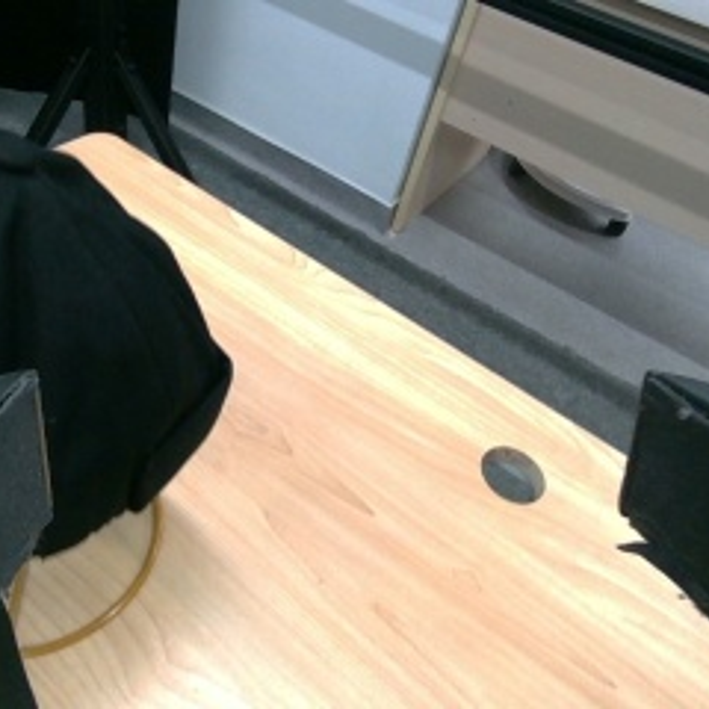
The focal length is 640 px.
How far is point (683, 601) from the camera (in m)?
0.430
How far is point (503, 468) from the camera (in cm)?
48.2
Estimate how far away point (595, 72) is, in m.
1.212
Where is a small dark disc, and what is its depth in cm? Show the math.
Position in the image: (515, 477)
Endpoints: (488, 451), (536, 499)
Apparent span = sqrt((536 - 488)**2 + (499 - 451)**2) = 68 px
Physical span ~ 4.8 cm
Distance from the camera = focal length * physical span / apparent span = 640 * 4.8 / 68 = 45.2 cm
